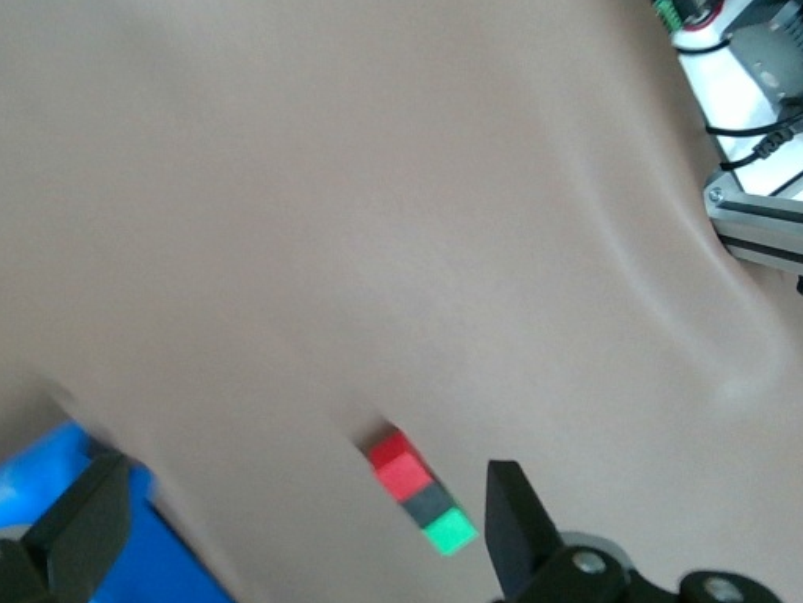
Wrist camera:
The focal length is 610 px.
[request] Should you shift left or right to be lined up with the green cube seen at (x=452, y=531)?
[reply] right
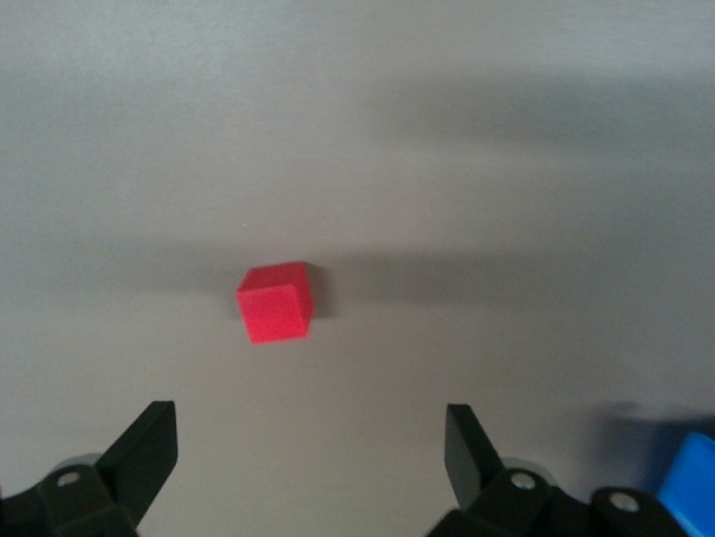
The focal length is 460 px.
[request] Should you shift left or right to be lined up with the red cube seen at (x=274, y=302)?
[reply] left
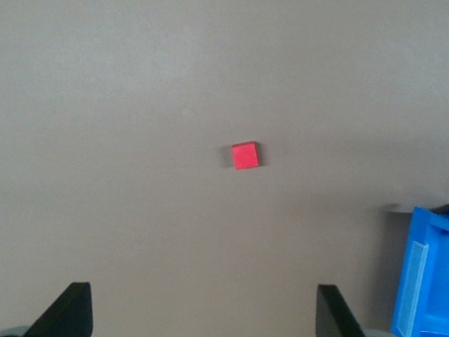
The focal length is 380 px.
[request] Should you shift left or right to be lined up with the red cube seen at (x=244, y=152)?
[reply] right
